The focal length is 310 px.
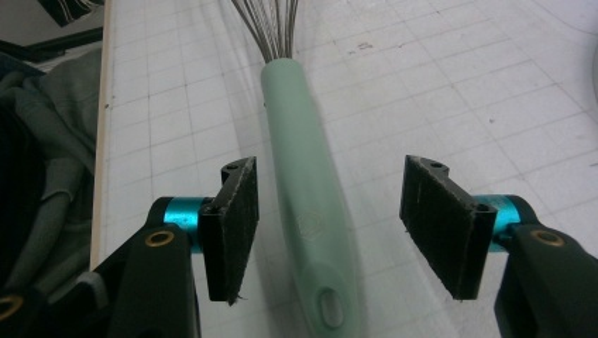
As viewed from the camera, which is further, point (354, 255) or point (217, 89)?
point (217, 89)

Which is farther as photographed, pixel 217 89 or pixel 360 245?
pixel 217 89

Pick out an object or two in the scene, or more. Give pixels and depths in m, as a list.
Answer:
- handle (303, 185): 0.100 m

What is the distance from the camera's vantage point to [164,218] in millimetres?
76

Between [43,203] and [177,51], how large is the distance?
163 mm

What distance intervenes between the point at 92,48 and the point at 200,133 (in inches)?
59.28

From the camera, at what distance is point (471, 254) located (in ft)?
0.213

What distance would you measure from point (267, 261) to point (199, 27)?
0.173m

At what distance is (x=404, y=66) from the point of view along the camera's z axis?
6.88 inches

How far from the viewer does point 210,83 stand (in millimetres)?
186

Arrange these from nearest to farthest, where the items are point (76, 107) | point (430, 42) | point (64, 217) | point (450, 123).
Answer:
point (450, 123), point (430, 42), point (64, 217), point (76, 107)

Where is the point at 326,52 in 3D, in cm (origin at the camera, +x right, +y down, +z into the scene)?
(1.7, -7.2, 18.8)

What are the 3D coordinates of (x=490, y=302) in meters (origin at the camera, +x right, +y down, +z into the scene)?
(0.071, 0.049, 0.112)

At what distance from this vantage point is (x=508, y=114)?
15.1 cm

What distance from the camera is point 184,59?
200 mm

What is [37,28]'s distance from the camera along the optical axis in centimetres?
138.5

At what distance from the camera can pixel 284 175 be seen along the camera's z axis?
107 mm
